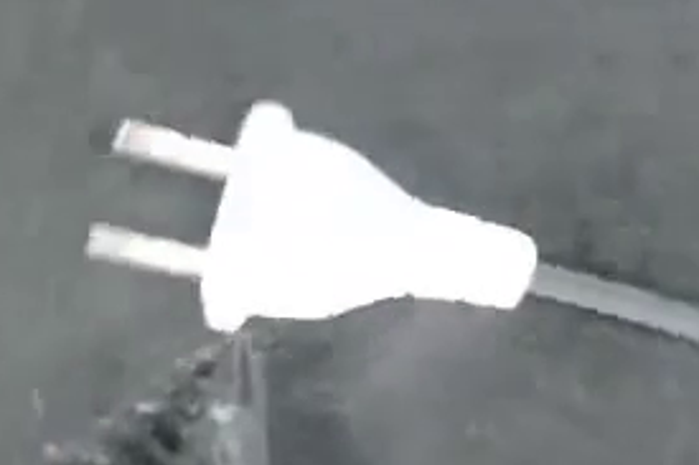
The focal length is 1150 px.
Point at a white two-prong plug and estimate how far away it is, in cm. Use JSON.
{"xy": [318, 237], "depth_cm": 14.3}
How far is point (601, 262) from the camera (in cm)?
15.3
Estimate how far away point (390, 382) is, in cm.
15.6
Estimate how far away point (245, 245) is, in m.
0.142
